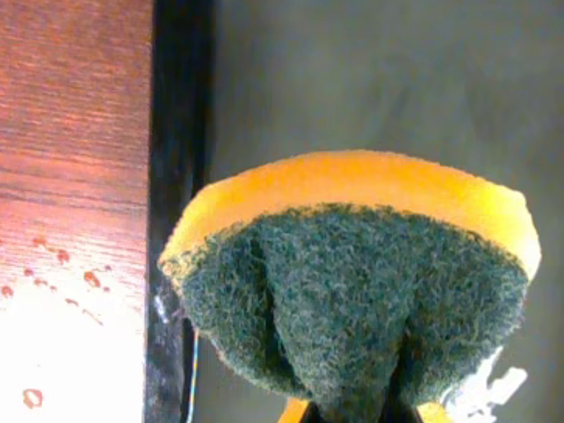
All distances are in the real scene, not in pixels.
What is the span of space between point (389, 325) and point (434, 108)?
0.444ft

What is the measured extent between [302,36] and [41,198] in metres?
0.132

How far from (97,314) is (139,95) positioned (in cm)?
10.0

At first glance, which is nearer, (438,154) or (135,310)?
(438,154)

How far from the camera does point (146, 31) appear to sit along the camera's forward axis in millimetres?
210

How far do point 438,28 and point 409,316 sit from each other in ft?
0.465

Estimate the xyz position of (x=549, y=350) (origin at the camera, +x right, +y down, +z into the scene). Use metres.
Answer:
(0.113, 0.059, 0.198)

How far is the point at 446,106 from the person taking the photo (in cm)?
18.7

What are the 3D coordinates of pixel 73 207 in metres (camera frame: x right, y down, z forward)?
(-0.088, -0.002, 0.233)

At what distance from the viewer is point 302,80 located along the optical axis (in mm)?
197

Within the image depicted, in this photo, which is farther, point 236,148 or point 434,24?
point 236,148

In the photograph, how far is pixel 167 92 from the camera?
17.9 cm

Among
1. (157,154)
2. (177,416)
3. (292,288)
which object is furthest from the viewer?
(177,416)

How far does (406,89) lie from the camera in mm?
189

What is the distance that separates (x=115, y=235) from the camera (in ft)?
0.762

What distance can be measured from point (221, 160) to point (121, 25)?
0.065 m

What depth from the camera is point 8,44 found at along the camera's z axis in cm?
22.3

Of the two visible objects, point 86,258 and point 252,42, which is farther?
point 86,258

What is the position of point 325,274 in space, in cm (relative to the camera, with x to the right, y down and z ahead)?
(0.6, 0.9, 7.1)

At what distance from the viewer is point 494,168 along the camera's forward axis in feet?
0.617

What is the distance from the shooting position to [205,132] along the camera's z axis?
206 millimetres

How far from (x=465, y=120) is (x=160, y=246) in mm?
122

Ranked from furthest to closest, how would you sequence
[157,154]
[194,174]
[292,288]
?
[194,174]
[157,154]
[292,288]
